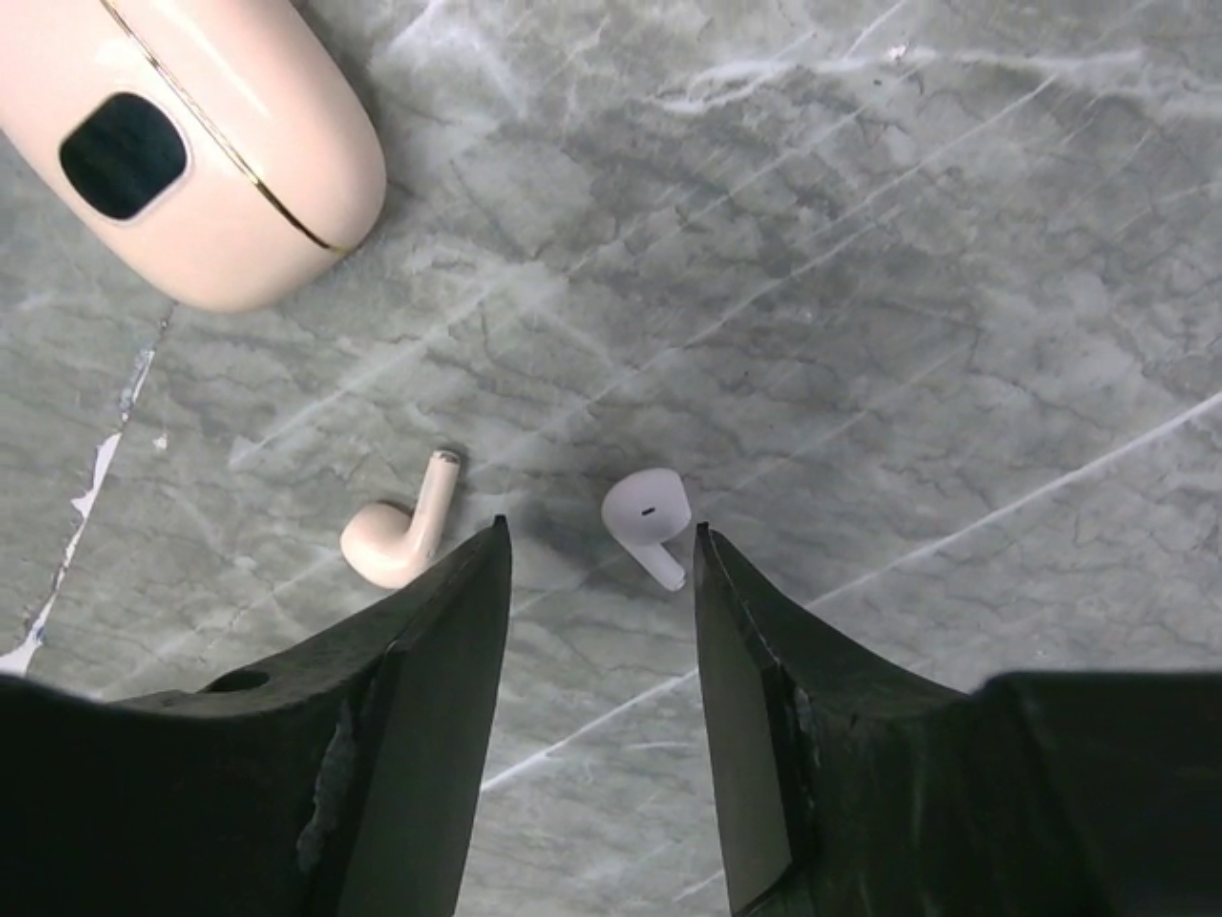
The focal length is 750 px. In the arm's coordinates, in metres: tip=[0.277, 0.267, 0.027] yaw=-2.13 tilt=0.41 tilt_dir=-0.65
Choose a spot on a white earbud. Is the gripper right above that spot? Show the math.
White earbud: at (646, 511)
Spot straight below the gripper: (598, 511)
Offset right in the image ≈ 0.011 m
Offset up in the image ≈ 0.000 m
Image right, in the arm's axes = (cos(yaw), sin(yaw)) = (cos(-2.13), sin(-2.13)) = (-0.531, -0.848)
Image up, in the arm's axes = (-sin(yaw), cos(yaw)) = (0.848, -0.531)
Move = offset right · image right + offset up · image up = 0.011 · (-0.531, -0.848) + 0.000 · (0.848, -0.531) = (-0.006, -0.009) m
Target = tip + move = (0.277, 0.267) + (-0.006, -0.009) = (0.271, 0.258) m
Length of the move = √((-0.006)² + (-0.009)²) = 0.011 m
Lined up (within 0.02 m)? 0.011 < 0.02, so yes
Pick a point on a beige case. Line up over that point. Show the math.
Beige case: at (277, 191)
Spot straight below the gripper: (598, 511)
Offset right in the image ≈ -0.044 m
Offset up in the image ≈ 0.069 m
Image right, in the arm's axes = (cos(yaw), sin(yaw)) = (cos(-2.13), sin(-2.13)) = (-0.531, -0.848)
Image up, in the arm's axes = (-sin(yaw), cos(yaw)) = (0.848, -0.531)
Move = offset right · image right + offset up · image up = -0.044 · (-0.531, -0.848) + 0.069 · (0.848, -0.531) = (0.082, 0.001) m
Target = tip + move = (0.277, 0.267) + (0.082, 0.001) = (0.359, 0.268) m
Length of the move = √(0.082² + 0.001²) = 0.082 m
Already lined up (within 0.02 m)? 0.082 ≥ 0.02, so no
